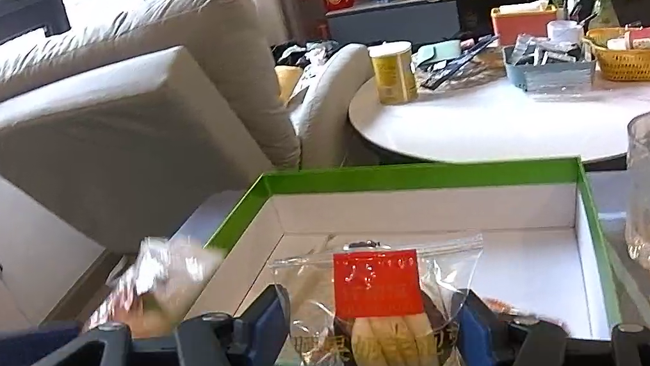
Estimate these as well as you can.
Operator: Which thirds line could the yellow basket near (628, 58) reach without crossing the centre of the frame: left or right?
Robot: right
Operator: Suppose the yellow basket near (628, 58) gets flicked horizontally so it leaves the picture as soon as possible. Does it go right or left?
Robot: right
